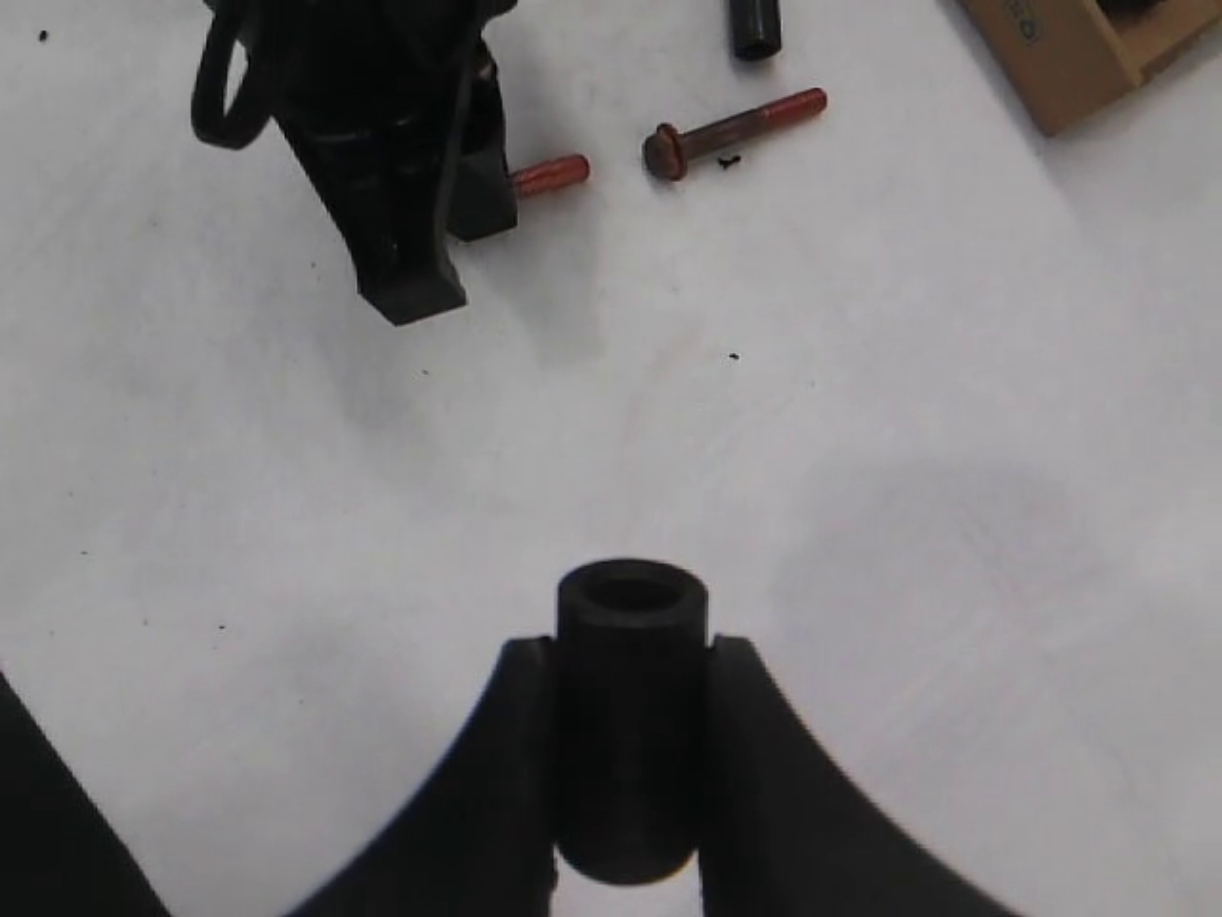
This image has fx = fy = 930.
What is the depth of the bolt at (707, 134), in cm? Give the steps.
Actual size ≈ 6.8 cm
Edge pixels: (646, 163), (800, 92)
Size in pixels = √((800 - 646)² + (163 - 92)²) = 170 px
Distance from the camera = focal length × actual size / size in pixels = 930 × 6.8 / 170 = 37.2 cm
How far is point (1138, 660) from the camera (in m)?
0.386
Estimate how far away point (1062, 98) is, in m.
0.367
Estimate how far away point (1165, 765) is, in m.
0.386
